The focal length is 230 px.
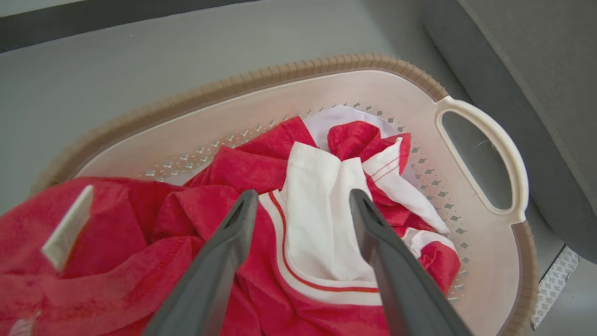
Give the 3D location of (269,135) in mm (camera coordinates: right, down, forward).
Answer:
(-25, -38, 202)

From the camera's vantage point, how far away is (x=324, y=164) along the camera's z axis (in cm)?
16.0

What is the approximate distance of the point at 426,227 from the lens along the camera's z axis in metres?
0.197

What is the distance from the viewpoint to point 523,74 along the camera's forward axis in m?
0.283

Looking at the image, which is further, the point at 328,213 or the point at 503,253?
the point at 503,253

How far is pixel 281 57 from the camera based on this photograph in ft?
1.122

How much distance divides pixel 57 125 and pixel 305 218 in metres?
0.310

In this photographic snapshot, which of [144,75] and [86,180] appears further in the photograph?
[144,75]

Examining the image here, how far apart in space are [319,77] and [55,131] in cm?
30.1

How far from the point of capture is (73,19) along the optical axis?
0.266m

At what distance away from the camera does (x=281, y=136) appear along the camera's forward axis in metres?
0.202

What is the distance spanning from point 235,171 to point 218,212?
0.112ft

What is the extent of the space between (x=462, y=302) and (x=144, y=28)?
0.480 meters

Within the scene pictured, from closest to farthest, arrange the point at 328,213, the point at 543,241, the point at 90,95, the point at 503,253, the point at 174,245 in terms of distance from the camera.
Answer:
the point at 174,245
the point at 328,213
the point at 503,253
the point at 90,95
the point at 543,241

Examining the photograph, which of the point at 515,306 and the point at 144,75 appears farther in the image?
the point at 144,75

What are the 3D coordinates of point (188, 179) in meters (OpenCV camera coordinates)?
(-0.094, 0.001, 0.196)

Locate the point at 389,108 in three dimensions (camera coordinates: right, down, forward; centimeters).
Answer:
(9.1, -6.9, 22.4)

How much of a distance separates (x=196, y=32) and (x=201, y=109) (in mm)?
245

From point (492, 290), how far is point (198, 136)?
0.256 metres

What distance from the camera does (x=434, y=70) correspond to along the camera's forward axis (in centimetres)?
40.8

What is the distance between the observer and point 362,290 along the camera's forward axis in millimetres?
143

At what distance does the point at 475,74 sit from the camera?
34.6 cm

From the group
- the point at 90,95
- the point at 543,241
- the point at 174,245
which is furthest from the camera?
the point at 543,241
